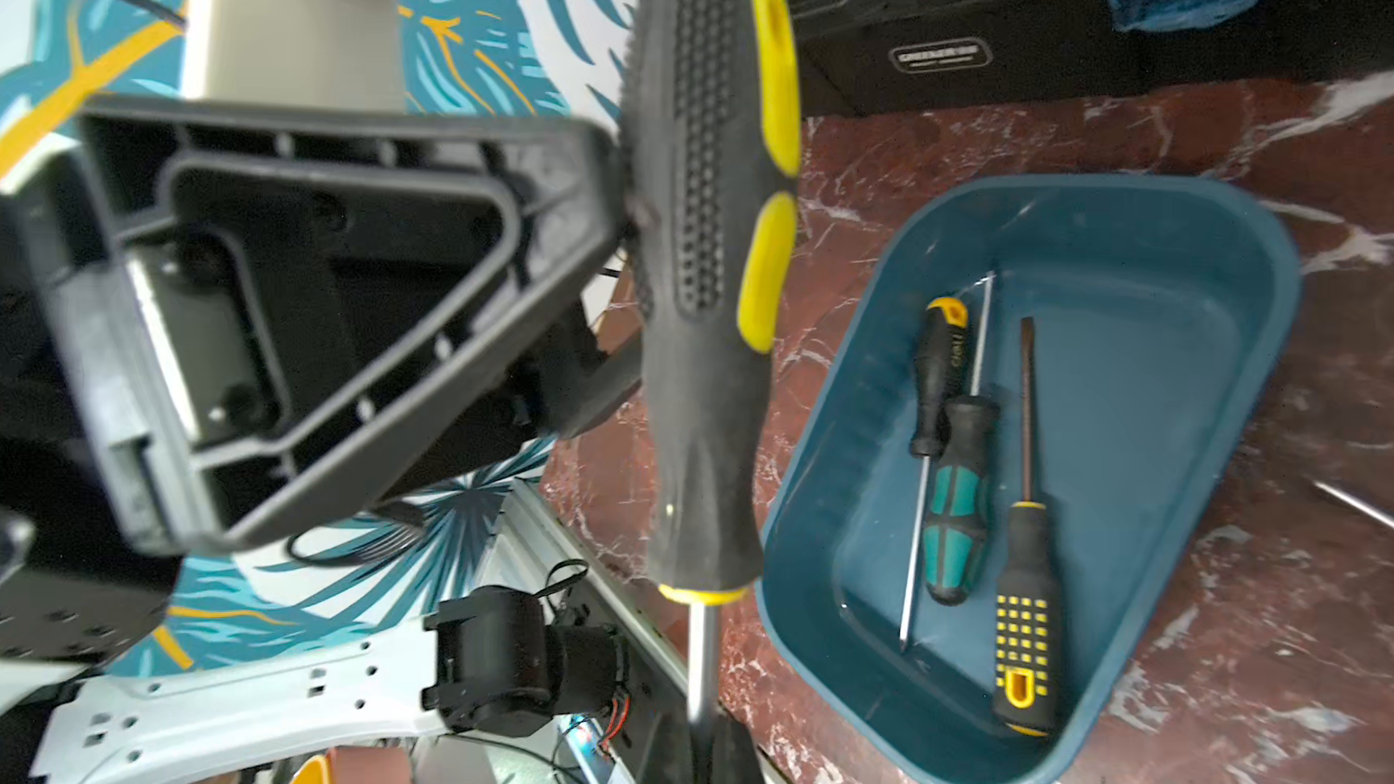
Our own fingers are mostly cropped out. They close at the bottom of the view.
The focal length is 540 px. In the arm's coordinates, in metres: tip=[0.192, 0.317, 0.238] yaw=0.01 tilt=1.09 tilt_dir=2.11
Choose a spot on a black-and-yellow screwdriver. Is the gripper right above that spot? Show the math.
Black-and-yellow screwdriver: pixel (1028, 652)
Going straight down, the gripper lands at: (1044, 718)
Gap right in the image ≈ -0.001 m
Gap up in the image ≈ 0.024 m
Image right, in the arm's axes = (cos(yaw), sin(yaw)) = (cos(0.01), sin(0.01)) = (1.000, 0.010)
Image up, in the arm's axes = (-sin(yaw), cos(yaw)) = (-0.010, 1.000)
Move = gap right · image right + gap up · image up = -0.001 · (1.000, 0.010) + 0.024 · (-0.010, 1.000) = (-0.001, 0.024) m
New position = tip + move = (0.192, 0.317) + (-0.001, 0.024) = (0.191, 0.341) m
Length of the move = √((-0.001)² + 0.024²) = 0.024 m
Lined up (within 0.02 m)? 0.024 ≥ 0.02, so no
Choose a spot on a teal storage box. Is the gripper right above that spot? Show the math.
Teal storage box: pixel (1152, 270)
Going straight down, the gripper lands at: (1044, 718)
Gap right in the image ≈ 0.081 m
Gap up in the image ≈ 0.175 m
Image right, in the arm's axes = (cos(yaw), sin(yaw)) = (cos(0.01), sin(0.01)) = (1.000, 0.010)
Image up, in the arm's axes = (-sin(yaw), cos(yaw)) = (-0.010, 1.000)
Move = gap right · image right + gap up · image up = 0.081 · (1.000, 0.010) + 0.175 · (-0.010, 1.000) = (0.079, 0.176) m
New position = tip + move = (0.192, 0.317) + (0.079, 0.176) = (0.271, 0.493) m
Length of the move = √(0.079² + 0.176²) = 0.193 m
Lined up (within 0.02 m)? 0.193 ≥ 0.02, so no
